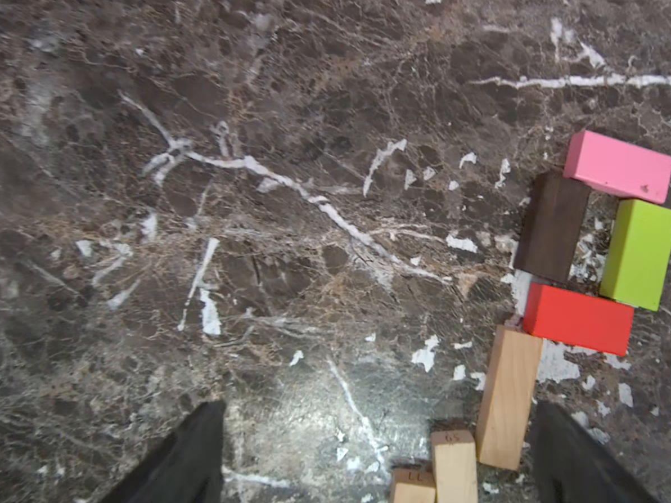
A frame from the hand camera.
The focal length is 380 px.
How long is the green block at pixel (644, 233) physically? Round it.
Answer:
I make the green block at pixel (644, 233) about 6 cm.
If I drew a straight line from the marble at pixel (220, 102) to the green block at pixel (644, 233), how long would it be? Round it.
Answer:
About 28 cm.
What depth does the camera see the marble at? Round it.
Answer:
It's 24 cm away.
